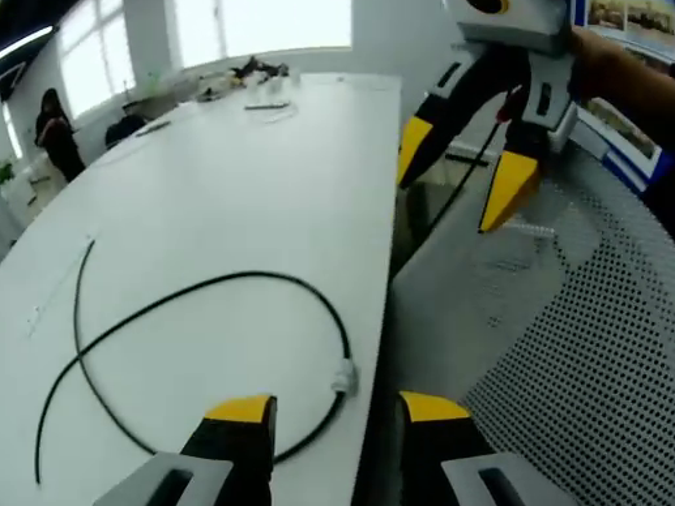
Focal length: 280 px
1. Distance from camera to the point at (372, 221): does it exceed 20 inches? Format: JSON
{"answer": false}
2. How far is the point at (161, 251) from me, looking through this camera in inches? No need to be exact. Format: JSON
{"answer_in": 14}
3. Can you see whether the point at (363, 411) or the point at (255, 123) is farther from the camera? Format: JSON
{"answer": "point at (255, 123)"}
